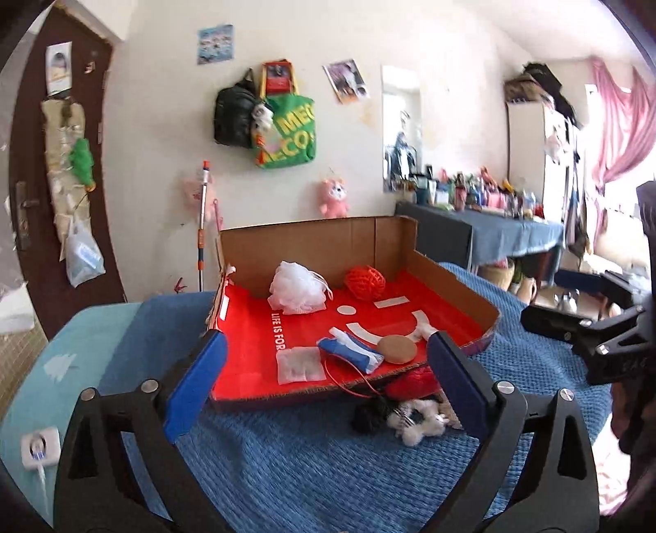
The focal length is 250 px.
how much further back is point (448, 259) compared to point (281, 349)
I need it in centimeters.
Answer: The additional distance from the camera to point (448, 259), beyond point (281, 349), is 80.7 cm.
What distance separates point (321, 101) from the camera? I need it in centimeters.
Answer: The distance between the lens and point (321, 101) is 123.6 cm.
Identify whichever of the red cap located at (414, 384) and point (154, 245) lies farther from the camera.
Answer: Of the red cap located at (414, 384) and point (154, 245), the one farther from the camera is point (154, 245).
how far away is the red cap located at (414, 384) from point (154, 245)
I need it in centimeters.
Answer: The 3D distance between point (154, 245) and the red cap located at (414, 384) comes to 152.8 cm.
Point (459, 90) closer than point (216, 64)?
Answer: nope
